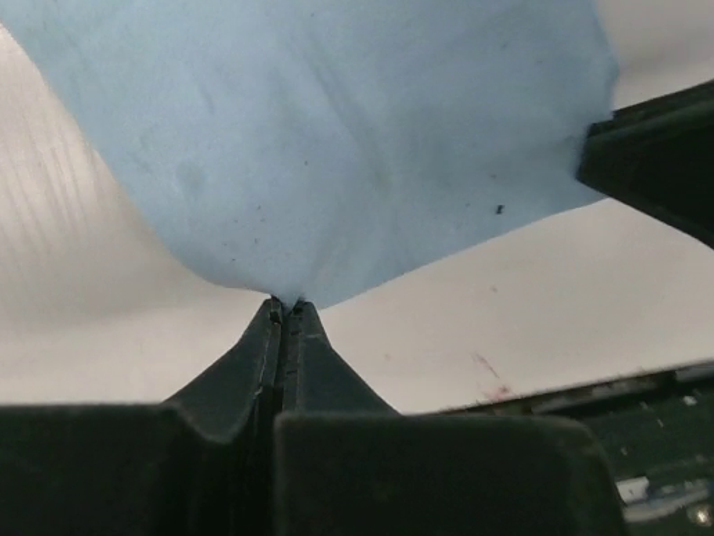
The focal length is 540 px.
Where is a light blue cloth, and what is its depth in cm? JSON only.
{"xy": [332, 96], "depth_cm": 16.1}
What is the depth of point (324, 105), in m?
0.162
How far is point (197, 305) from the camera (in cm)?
18.6
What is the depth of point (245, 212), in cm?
17.1
